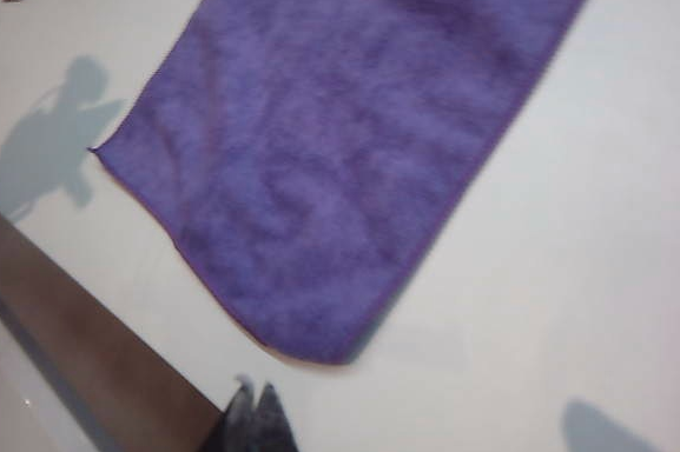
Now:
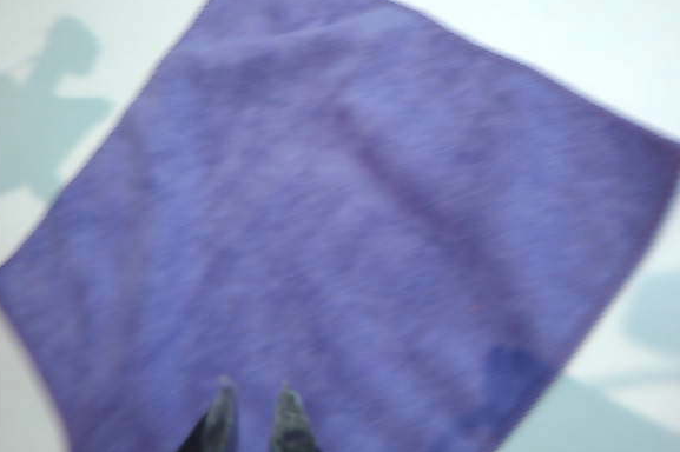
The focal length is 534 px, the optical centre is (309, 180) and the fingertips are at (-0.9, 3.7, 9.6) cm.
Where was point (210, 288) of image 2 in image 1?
[273, 109]
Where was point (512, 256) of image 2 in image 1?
[496, 13]
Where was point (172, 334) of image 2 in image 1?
[247, 145]
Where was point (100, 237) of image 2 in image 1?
[183, 103]
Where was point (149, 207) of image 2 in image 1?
[219, 66]
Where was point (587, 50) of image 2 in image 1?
out of view
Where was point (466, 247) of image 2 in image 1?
[462, 21]
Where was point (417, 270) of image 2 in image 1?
[428, 48]
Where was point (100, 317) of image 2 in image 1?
[188, 151]
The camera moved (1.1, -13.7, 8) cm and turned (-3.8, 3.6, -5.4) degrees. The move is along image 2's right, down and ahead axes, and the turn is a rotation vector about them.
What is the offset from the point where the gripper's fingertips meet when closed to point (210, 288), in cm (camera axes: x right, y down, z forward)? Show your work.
In image 1: (273, 109)
Lens distortion: small
Corrected for the turn = (273, 109) rotated by (3.8, -3.6, 5.4) degrees = (247, 67)
Disparity in y = 67 - 288 = -221 px
Pixels from centre = 67 - 180 = -113 px
Depth = (focal length × move down - pixels from centre × move ahead) / disparity = (534 × (-13.7) - (-113) × 8) / (-221) = (-7315.8 - (-904)) / (-221) = -6411.8 / (-221) = 29.0 cm
Right of the camera = (x - centre x) × depth / focal length = (210 - 309) × 29.0 / 534 = -5.4 cm
Down from the camera = (y - centre y) × depth / focal length = (288 - 180) × 29.0 / 534 = 5.9 cm
From the fingertips = (right, down, depth) - fingertips = (-5.4, 5.9, 29.0) - (-0.9, 3.7, 9.6) = (-4.5, 2.2, 19.4) cm
Would closing now pinch that exact spot? no
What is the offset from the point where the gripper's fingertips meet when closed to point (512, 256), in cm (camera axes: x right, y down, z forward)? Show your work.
In image 1: (496, 13)
Lens distortion: small
Corrected for the turn = (496, 13) rotated by (3.8, -3.6, 5.4) degrees = (479, -6)
Disparity in y = -6 - 256 = -262 px
Pixels from centre = -6 - 180 = -186 px
Depth = (focal length × move down - pixels from centre × move ahead) / disparity = (534 × (-13.7) - (-186) × 8) / (-262) = (-7315.8 - (-1488)) / (-262) = -5827.8 / (-262) = 22.2 cm
Right of the camera = (x - centre x) × depth / focal length = (512 - 309) × 22.2 / 534 = 8.4 cm
Down from the camera = (y - centre y) × depth / focal length = (256 - 180) × 22.2 / 534 = 3.2 cm
From the fingertips = (right, down, depth) - fingertips = (8.4, 3.2, 22.2) - (-0.9, 3.7, 9.6) = (9.3, -0.5, 12.6) cm
Would closing now pinch that exact spot? no
